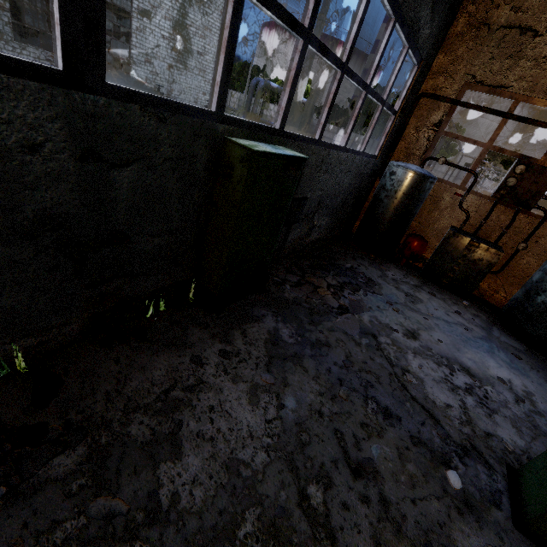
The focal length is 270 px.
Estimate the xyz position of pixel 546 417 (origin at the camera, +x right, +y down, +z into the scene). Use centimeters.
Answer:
(464, 245, 464)

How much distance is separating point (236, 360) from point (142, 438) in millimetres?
1386

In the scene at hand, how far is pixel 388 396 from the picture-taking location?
156 inches

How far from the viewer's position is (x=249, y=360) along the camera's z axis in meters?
3.76

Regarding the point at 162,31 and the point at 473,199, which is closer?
the point at 473,199

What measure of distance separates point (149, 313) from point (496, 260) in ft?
27.8

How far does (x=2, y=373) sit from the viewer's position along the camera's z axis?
8.76 feet

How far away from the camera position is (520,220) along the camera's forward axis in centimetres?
757

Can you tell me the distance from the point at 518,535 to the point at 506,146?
339 feet

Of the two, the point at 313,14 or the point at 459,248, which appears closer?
the point at 313,14

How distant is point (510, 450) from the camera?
3801 mm

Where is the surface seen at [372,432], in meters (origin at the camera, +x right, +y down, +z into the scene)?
(1.22, 1.97, 3.39)

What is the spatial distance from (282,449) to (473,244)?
24.8 ft

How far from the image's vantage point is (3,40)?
54.4 feet

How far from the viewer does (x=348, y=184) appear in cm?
745

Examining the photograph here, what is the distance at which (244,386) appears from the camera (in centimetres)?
339

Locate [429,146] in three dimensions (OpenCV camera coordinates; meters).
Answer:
(4.76, -3.87, 8.34)

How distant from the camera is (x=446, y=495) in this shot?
301 cm

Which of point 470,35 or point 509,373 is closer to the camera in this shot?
point 509,373

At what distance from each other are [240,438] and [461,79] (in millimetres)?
10085

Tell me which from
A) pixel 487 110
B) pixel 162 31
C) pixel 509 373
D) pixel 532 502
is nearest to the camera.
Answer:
pixel 532 502

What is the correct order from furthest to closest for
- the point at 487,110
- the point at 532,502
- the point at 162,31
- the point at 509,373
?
the point at 162,31, the point at 487,110, the point at 509,373, the point at 532,502

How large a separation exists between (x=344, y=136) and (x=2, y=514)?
7.18m
